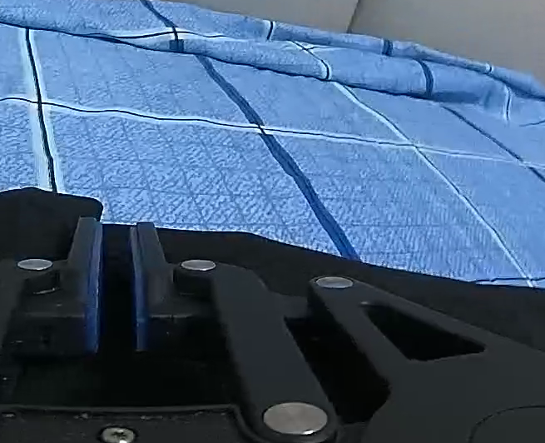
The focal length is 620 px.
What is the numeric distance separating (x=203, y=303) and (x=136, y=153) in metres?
0.141

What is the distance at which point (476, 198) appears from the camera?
12.60 inches

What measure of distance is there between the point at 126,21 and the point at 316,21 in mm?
173

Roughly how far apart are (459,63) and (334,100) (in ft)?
0.601

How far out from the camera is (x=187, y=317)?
0.098m

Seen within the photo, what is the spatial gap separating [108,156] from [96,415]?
0.557ft

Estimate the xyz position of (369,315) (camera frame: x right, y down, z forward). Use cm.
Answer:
(1.6, 1.5, 9.6)

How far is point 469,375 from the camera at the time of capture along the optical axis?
7.6cm

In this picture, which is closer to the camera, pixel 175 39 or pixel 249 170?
pixel 249 170

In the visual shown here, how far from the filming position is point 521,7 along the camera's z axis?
1.713 feet

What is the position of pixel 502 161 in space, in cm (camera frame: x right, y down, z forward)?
(15.0, -3.1, 38.2)

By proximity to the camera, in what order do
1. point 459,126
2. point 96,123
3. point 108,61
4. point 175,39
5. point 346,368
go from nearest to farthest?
point 346,368
point 96,123
point 108,61
point 175,39
point 459,126

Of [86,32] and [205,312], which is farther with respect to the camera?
[86,32]

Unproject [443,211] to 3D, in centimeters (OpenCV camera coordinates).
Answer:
(8.2, -0.2, 29.1)

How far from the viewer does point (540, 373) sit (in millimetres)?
76

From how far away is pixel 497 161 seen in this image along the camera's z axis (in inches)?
15.03

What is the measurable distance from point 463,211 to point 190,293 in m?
0.226

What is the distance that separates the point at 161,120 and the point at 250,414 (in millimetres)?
209

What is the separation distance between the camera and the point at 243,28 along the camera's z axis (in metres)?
0.400

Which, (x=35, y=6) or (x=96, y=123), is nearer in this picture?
(x=96, y=123)

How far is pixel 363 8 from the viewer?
0.480 m

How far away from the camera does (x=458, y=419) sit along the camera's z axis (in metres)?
0.068

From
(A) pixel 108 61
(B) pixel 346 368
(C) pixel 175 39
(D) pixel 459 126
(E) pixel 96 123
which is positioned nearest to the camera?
(B) pixel 346 368
